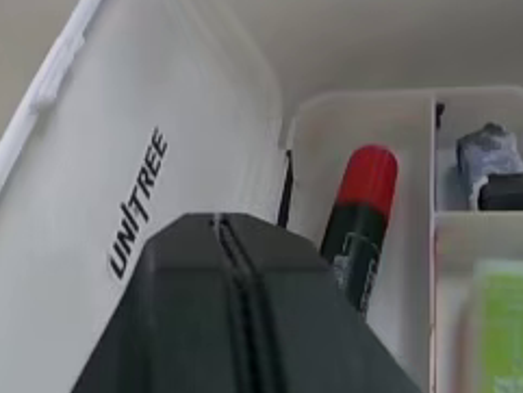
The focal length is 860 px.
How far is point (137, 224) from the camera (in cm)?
20.4
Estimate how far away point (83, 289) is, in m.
0.180
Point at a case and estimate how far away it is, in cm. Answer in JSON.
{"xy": [152, 70], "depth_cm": 22.6}
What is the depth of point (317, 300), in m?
0.072
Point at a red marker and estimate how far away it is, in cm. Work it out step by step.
Position in the image: (361, 216)
Edges: (330, 218), (385, 233)
Size in pixels = sqrt((385 - 330)^2 + (233 - 218)^2) = 57 px
Real size: about 1.6 cm
Distance from the camera = focal length * real size / size in pixels = 860 * 1.6 / 57 = 24.1 cm
